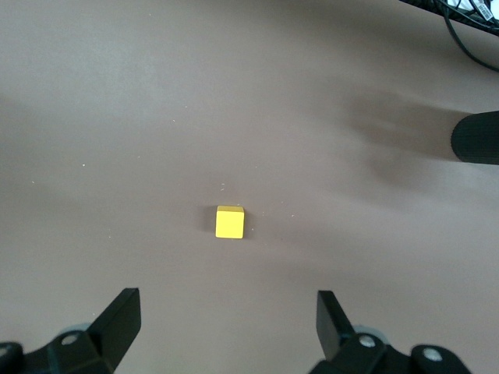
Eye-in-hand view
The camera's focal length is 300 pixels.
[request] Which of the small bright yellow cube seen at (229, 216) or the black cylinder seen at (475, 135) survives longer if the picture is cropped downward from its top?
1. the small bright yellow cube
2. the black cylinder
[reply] 1
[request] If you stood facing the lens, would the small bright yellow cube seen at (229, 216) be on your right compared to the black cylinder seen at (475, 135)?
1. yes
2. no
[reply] 1
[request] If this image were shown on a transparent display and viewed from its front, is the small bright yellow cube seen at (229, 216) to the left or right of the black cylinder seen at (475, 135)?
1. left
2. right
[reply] 1
